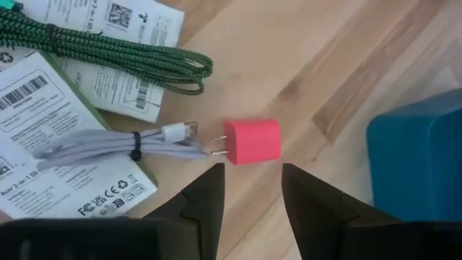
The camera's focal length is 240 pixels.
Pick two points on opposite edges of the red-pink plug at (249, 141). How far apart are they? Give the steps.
Actual size ≈ 4.6 cm
Edge pixels: (225, 142), (280, 141)
Size in the image = sqrt((280 - 225)^2 + (142 - 141)^2) = 55 px
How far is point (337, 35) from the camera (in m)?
0.231
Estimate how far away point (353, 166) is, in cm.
25.8
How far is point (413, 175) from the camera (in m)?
0.212
